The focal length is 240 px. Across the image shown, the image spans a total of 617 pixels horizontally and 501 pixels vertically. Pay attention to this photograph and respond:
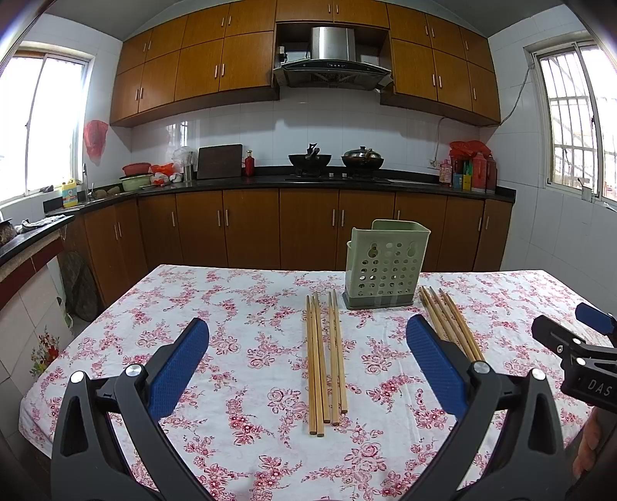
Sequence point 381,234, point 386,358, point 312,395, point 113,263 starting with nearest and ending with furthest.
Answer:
point 312,395 < point 386,358 < point 381,234 < point 113,263

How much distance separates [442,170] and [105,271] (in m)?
2.803

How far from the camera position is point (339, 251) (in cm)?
160.4

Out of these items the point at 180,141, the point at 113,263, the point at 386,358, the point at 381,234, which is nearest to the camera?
the point at 386,358

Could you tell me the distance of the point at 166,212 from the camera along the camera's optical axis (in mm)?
1500

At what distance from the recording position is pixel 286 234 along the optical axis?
1564 mm

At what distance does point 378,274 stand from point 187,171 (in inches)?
80.60

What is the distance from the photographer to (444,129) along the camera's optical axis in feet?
5.867

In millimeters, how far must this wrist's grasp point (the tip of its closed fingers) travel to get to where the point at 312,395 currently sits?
156

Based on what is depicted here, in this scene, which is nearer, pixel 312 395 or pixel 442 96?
pixel 312 395

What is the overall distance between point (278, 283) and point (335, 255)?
1167 mm

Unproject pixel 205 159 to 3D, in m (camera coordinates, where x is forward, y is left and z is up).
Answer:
(1.857, 0.900, 0.807)

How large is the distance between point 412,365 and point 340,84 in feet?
6.729

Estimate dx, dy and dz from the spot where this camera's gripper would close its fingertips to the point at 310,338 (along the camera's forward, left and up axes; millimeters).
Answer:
(192, -4, -89)

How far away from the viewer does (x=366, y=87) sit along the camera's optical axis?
1.645 metres

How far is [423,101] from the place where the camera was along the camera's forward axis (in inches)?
58.06

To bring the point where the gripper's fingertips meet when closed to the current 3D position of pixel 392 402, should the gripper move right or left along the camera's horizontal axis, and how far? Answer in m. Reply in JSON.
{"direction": "right", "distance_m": 0.094}

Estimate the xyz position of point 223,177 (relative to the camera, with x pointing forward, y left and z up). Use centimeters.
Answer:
(190.0, 73.1, 63.6)

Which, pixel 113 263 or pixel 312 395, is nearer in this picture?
pixel 312 395

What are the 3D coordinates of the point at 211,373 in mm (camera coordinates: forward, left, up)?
(248, 118, -151)

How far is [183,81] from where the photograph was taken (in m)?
1.348

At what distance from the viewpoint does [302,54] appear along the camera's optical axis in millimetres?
1584

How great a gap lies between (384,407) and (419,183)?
2128 millimetres

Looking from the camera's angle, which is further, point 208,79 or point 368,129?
point 368,129

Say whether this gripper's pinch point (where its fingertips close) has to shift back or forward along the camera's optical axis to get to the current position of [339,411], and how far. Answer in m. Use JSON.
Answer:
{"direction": "forward", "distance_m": 0.077}

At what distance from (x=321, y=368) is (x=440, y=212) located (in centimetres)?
159.6

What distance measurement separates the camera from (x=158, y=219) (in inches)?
59.65
